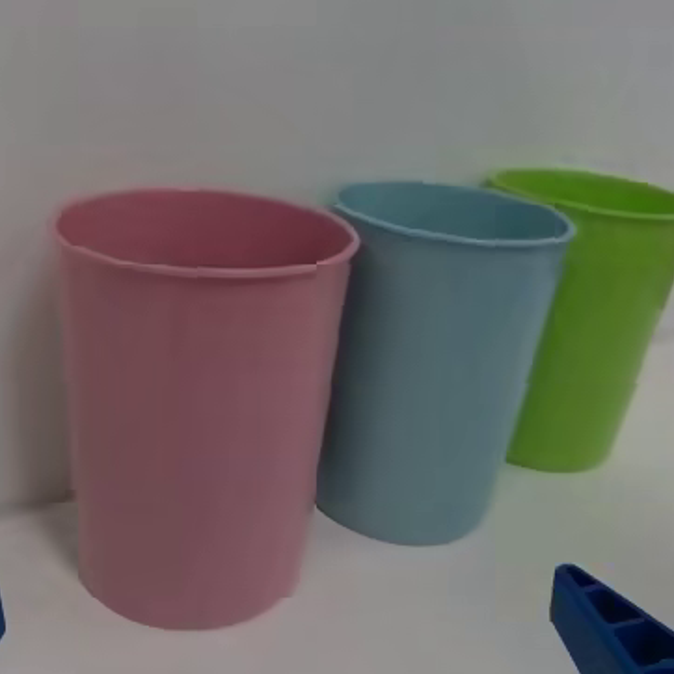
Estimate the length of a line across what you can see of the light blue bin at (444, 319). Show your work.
Actual size ≈ 26.4 cm
Edges: (433, 543), (456, 186)
Apparent size = √((456 - 433)² + (543 - 186)²) = 358 px
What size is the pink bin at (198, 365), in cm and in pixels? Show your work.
Actual size ≈ 26.6 cm
Edges: (206, 190), (206, 626)
Apparent size = 626 - 190 = 436 px
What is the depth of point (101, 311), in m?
0.351
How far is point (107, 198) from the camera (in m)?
0.423
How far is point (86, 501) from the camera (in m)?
0.424
